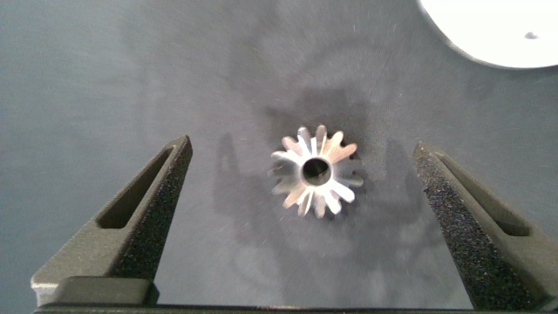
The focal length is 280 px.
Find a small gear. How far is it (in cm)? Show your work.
Pixel: (315, 167)
Endpoints: (279, 177), (359, 165)
Span in pixels = √((359 − 279)² + (177 − 165)²) = 81 px
True span ≈ 4.6 cm
Depth = focal length × true span ÷ span in pixels = 280 × 4.6 ÷ 81 = 15.9 cm
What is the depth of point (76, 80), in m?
0.191
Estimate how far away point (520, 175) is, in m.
0.179
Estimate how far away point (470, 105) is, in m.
0.174
